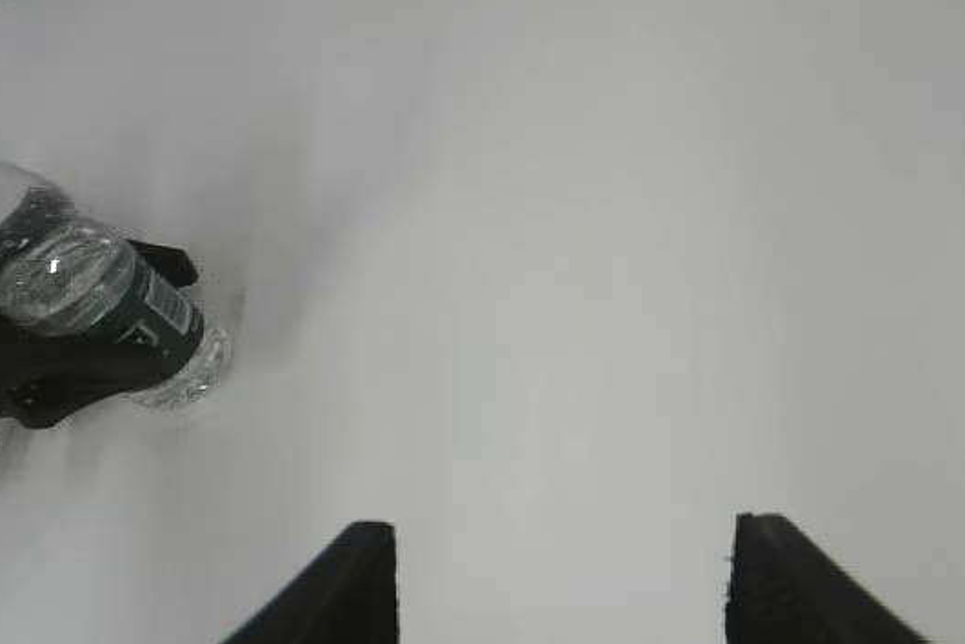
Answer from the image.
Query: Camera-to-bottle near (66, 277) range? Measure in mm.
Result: 376 mm or so.
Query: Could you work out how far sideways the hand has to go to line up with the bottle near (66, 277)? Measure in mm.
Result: It's 203 mm to the left.
